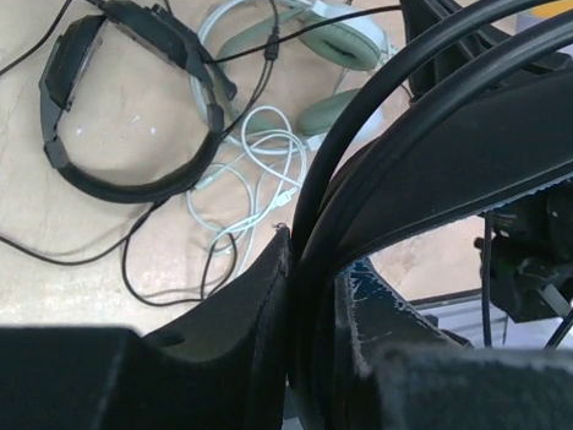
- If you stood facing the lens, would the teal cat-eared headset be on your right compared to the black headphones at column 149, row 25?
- no
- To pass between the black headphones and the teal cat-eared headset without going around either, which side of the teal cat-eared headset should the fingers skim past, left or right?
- left
